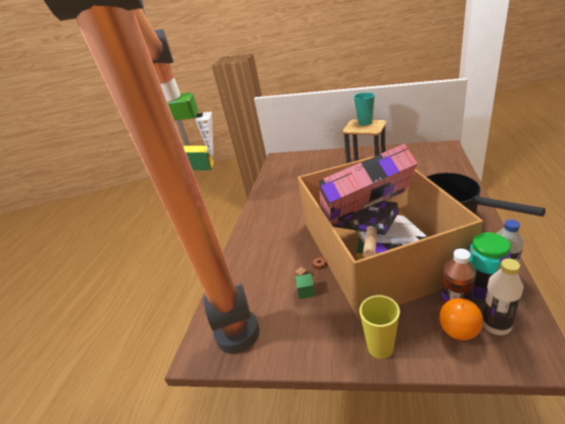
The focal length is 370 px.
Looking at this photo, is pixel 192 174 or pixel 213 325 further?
pixel 213 325

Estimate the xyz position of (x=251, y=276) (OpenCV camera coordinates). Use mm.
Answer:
(-81, 173, 983)

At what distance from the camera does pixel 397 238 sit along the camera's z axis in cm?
88.2

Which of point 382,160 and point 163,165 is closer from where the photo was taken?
point 163,165

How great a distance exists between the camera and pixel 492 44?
167.4cm

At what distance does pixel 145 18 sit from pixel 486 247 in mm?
739

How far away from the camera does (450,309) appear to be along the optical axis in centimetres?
69.3

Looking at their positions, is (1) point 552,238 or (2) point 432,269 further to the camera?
(1) point 552,238

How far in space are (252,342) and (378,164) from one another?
48.4cm

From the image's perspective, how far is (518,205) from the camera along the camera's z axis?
847mm

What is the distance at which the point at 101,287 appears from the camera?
209.8 centimetres

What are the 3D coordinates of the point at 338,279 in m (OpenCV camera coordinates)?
(0.139, 0.167, 0.889)

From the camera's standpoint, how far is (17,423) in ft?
4.952

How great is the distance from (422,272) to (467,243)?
11.8cm

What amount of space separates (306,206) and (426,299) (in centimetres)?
40.5

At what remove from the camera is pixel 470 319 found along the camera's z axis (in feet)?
2.195

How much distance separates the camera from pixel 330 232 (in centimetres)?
83.2
